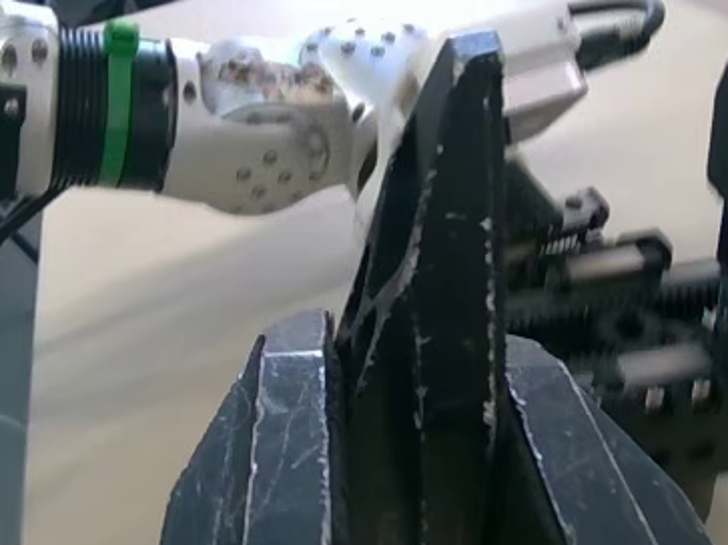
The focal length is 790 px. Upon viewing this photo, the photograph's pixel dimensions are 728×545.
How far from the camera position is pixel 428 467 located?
0.230ft

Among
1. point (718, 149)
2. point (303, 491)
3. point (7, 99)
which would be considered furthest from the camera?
point (7, 99)

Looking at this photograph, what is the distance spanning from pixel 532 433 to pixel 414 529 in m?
0.015

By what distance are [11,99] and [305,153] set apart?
0.099 meters

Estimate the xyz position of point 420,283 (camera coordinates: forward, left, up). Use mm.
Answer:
(69, -5, -1)

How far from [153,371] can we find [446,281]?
9.95 inches

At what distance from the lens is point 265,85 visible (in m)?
0.268

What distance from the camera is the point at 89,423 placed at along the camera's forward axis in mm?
285

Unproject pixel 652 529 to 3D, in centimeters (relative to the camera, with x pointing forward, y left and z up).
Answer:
(6.2, -2.3, -2.0)

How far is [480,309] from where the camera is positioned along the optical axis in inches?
2.72

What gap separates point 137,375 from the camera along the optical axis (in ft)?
0.991

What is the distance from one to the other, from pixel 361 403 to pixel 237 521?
0.71 inches

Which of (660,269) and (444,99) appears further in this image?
(660,269)

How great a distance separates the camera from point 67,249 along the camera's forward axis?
0.378 m

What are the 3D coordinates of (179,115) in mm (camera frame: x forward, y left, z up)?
(263, 63, 54)

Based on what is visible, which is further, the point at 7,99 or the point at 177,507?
the point at 7,99

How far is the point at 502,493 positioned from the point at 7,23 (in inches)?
9.23

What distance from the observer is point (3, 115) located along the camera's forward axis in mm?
243

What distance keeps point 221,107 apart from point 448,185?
210 mm

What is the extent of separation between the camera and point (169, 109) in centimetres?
26.2

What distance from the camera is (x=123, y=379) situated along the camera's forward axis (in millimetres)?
301

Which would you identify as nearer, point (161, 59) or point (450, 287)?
point (450, 287)

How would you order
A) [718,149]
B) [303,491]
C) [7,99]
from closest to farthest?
1. [303,491]
2. [718,149]
3. [7,99]
